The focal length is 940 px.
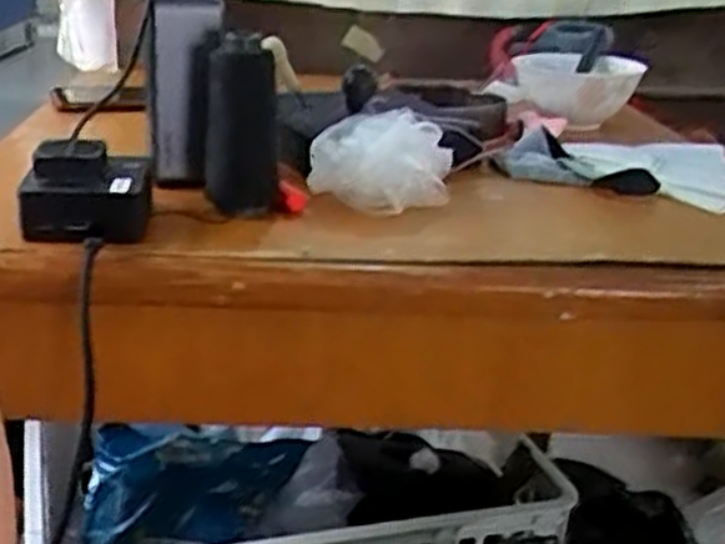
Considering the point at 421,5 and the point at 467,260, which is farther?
the point at 421,5

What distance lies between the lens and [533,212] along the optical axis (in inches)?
28.03

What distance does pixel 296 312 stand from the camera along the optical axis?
547mm

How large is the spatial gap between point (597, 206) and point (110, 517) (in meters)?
0.480

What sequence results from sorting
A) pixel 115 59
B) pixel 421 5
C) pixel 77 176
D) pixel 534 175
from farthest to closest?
1. pixel 421 5
2. pixel 115 59
3. pixel 534 175
4. pixel 77 176

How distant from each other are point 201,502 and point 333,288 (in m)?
0.367

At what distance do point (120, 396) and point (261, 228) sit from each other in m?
0.136

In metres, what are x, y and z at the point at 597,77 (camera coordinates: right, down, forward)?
(0.223, -0.185, 0.907)

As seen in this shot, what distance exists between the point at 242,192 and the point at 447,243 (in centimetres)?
13.9

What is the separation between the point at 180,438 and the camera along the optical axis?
0.795m

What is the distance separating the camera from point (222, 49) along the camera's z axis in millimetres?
574

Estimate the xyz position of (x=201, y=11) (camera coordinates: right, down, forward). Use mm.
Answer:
(-108, -174, 621)

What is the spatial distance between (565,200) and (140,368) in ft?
1.125

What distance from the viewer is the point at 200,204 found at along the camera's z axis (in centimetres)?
60.7

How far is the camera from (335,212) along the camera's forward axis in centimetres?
61.1

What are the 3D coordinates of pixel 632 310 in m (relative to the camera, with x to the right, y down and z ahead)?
(0.152, 0.022, 0.540)

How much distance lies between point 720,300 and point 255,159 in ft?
0.982

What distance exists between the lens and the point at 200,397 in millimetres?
570

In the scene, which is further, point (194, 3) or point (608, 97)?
point (608, 97)

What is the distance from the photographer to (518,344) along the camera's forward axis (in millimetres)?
545

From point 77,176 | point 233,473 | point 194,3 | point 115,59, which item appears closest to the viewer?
point 77,176

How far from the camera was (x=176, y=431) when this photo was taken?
0.793 meters

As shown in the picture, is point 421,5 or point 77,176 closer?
point 77,176
